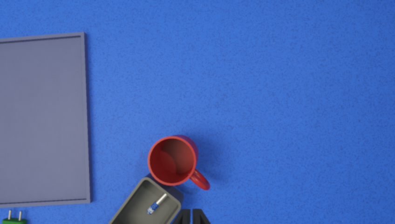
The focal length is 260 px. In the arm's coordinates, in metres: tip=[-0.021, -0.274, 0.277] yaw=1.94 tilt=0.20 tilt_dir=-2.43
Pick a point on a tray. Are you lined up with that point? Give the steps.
Tray: pixel (146, 200)
Spot straight below the gripper: (204, 153)
Offset right in the picture ≈ -0.099 m
Offset up in the picture ≈ -0.082 m
Picture right, in the arm's axes = (cos(yaw), sin(yaw)) = (cos(1.94), sin(1.94)) = (-0.361, 0.933)
Picture up, in the arm's axes = (-sin(yaw), cos(yaw)) = (-0.933, -0.361)
Move = offset right × picture right + offset up × picture up = -0.099 × (-0.361, 0.933) + (-0.082) × (-0.933, -0.361) = (0.112, -0.063) m
New position = tip + move = (-0.021, -0.274) + (0.112, -0.063) = (0.091, -0.337) m
Distance to move = √(0.112² + (-0.063)²) = 0.129 m
Lined up (within 0.02 m)? 0.129 ≥ 0.02, so no
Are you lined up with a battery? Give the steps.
Battery: pixel (157, 203)
Spot straight below the gripper: (204, 153)
Offset right in the picture ≈ -0.078 m
Offset up in the picture ≈ -0.082 m
Picture right, in the arm's axes = (cos(yaw), sin(yaw)) = (cos(1.94), sin(1.94)) = (-0.361, 0.933)
Picture up, in the arm's axes = (-sin(yaw), cos(yaw)) = (-0.933, -0.361)
Move = offset right × picture right + offset up × picture up = -0.078 × (-0.361, 0.933) + (-0.082) × (-0.933, -0.361) = (0.105, -0.043) m
New position = tip + move = (-0.021, -0.274) + (0.105, -0.043) = (0.084, -0.317) m
Distance to move = √(0.105² + (-0.043)²) = 0.113 m
Lined up (within 0.02 m)? 0.113 ≥ 0.02, so no
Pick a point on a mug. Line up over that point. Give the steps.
Mug: pixel (175, 162)
Spot straight below the gripper: (204, 153)
Offset right in the picture ≈ -0.049 m
Offset up in the picture ≈ -0.014 m
Picture right, in the arm's axes = (cos(yaw), sin(yaw)) = (cos(1.94), sin(1.94)) = (-0.361, 0.933)
Picture up, in the arm's axes = (-sin(yaw), cos(yaw)) = (-0.933, -0.361)
Move = offset right × picture right + offset up × picture up = -0.049 × (-0.361, 0.933) + (-0.014) × (-0.933, -0.361) = (0.031, -0.041) m
New position = tip + move = (-0.021, -0.274) + (0.031, -0.041) = (0.010, -0.315) m
Distance to move = √(0.031² + (-0.041)²) = 0.051 m
Already lined up (within 0.02 m)? 0.051 ≥ 0.02, so no
